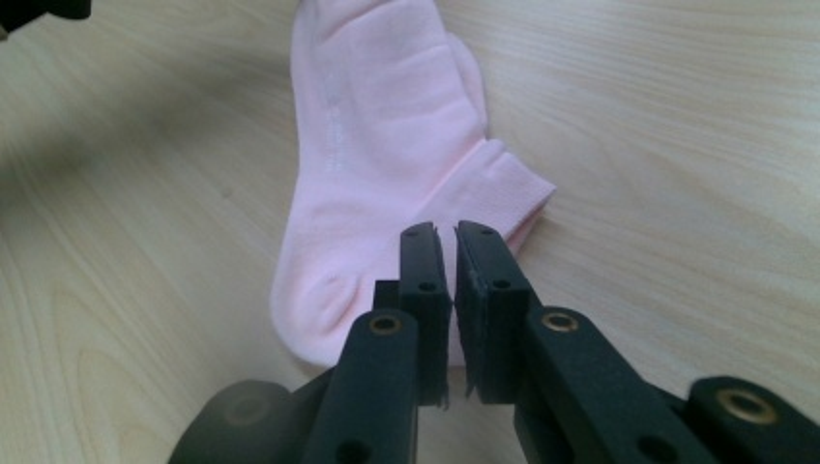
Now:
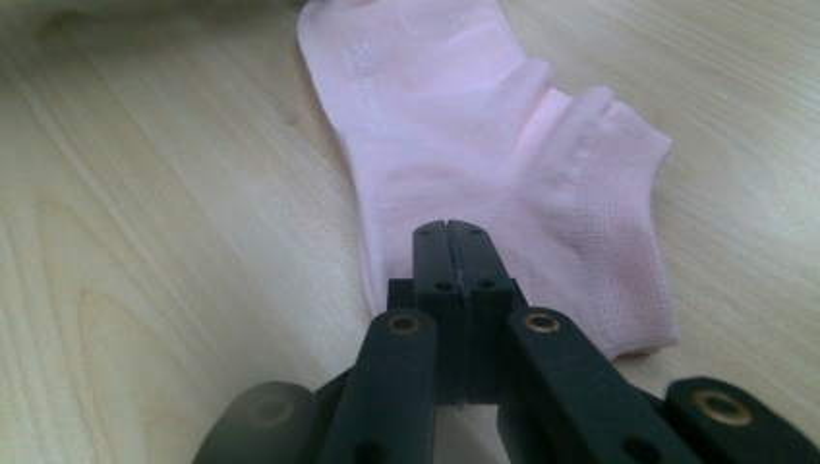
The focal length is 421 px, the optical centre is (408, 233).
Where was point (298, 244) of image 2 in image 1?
[229, 287]
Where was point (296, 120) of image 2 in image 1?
[231, 194]
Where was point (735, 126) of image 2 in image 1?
[578, 119]
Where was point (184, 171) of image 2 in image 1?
[151, 249]
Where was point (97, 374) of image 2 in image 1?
[89, 406]
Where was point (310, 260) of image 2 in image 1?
[236, 296]
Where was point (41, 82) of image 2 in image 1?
[56, 206]
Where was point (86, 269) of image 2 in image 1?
[83, 334]
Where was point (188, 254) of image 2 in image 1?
[152, 309]
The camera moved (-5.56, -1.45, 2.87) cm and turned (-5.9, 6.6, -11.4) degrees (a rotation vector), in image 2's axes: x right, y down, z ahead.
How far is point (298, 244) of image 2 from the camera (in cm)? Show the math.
Same point in image 1: (229, 287)
Lens distortion: small
With the camera's turn undone = (229, 287) rotated by (5.9, -6.6, 11.4) degrees = (166, 202)
Shift in x = 166 − 298 = -132 px
Pixels from centre = 166 − 408 = -242 px
Depth = (focal length × move right − pixels from centre × move ahead) ÷ shift = (421 × (-5.56) − (-242) × 2.87) ÷ (-132) = (-2340.76 − (-694.54)) ÷ (-132) = -1646.22 ÷ (-132) = 12.5 cm
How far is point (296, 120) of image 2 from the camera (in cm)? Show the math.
Same point in image 1: (231, 194)
Lens distortion: small
With the camera's turn undone = (231, 194) rotated by (5.9, -6.6, 11.4) degrees = (184, 104)
Shift in x = 184 − 296 = -112 px
Pixels from centre = 184 − 408 = -224 px
Depth = (focal length × move right − pixels from centre × move ahead) ÷ shift = (421 × (-5.56) − (-224) × 2.87) ÷ (-112) = (-2340.76 − (-642.88)) ÷ (-112) = -1697.88 ÷ (-112) = 15.2 cm
